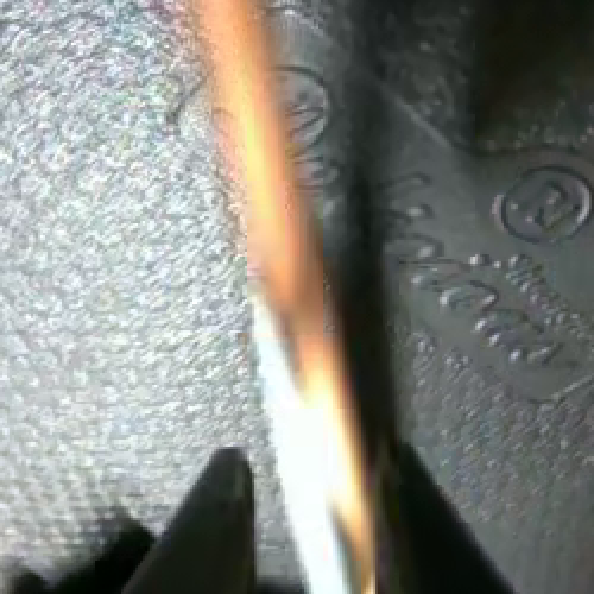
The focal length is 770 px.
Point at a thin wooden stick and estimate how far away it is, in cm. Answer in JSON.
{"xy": [267, 276], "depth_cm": 12.4}
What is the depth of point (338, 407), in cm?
13.8
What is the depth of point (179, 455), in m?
0.151
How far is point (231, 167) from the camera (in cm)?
11.3
